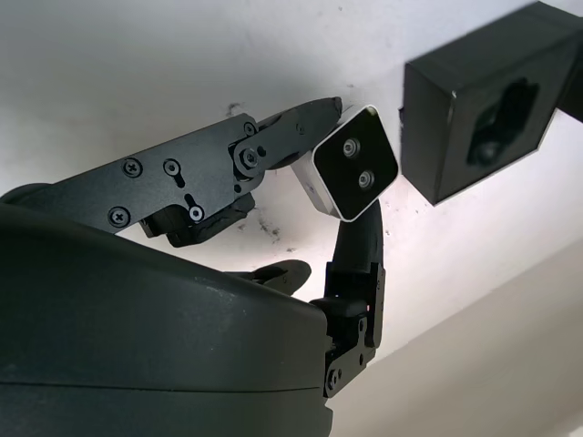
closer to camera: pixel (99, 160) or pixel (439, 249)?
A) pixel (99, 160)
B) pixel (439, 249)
A
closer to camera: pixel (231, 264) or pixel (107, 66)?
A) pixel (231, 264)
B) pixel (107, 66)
B
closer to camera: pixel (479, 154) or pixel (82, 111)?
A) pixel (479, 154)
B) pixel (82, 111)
B
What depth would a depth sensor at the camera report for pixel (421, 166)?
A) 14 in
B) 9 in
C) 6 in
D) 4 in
B
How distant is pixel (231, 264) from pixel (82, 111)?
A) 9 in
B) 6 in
B
